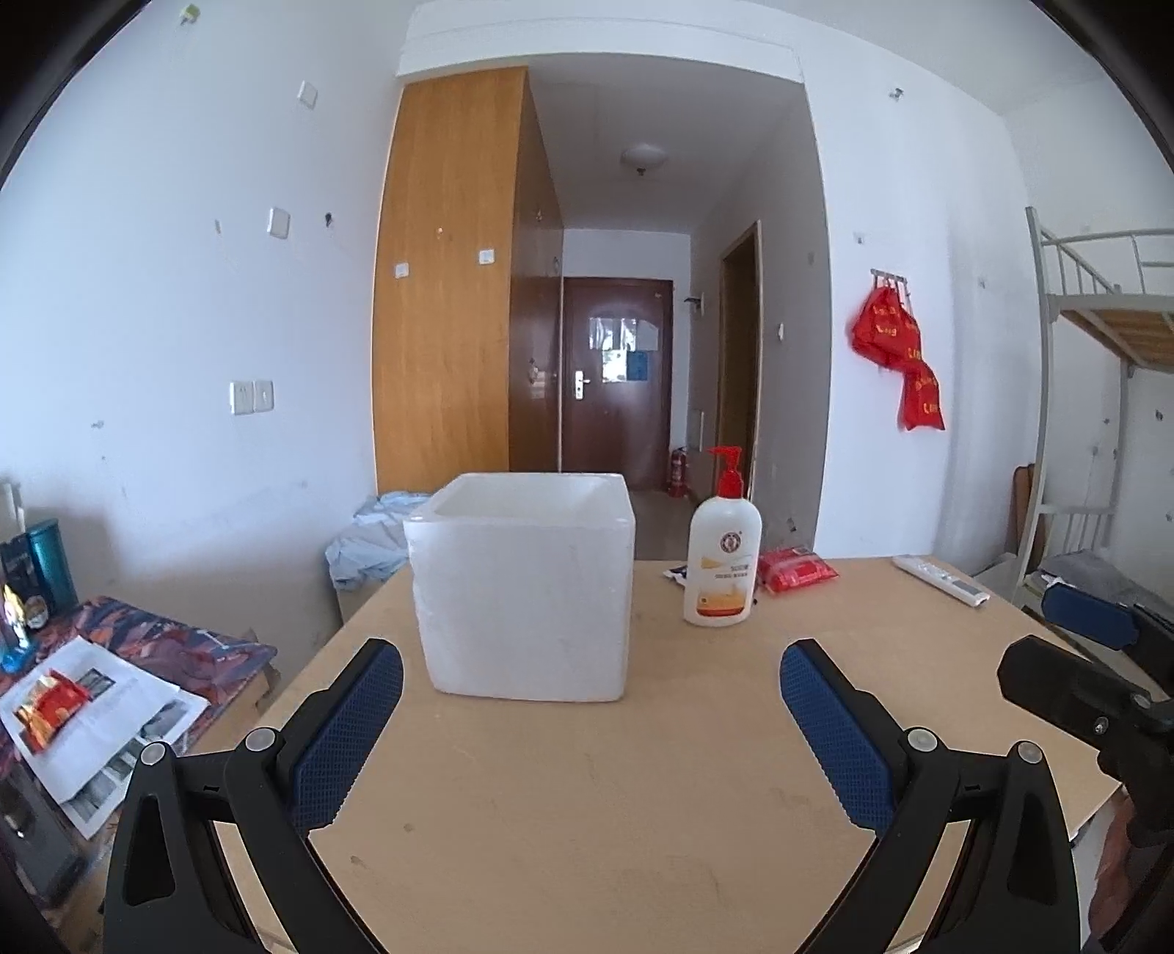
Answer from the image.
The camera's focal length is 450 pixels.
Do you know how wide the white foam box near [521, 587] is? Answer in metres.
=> 0.169 metres
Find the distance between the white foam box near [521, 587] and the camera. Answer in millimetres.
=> 326 millimetres
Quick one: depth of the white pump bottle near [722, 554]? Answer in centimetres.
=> 45.1 centimetres
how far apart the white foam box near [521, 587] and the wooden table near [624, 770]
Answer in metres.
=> 0.154 metres
